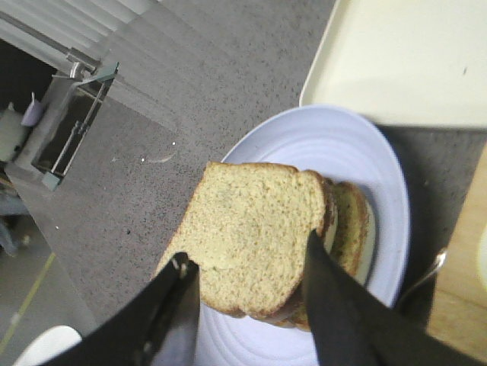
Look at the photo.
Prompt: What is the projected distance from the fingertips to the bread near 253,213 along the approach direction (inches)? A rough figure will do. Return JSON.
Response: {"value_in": 6}

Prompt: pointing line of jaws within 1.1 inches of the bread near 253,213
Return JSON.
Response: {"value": false}

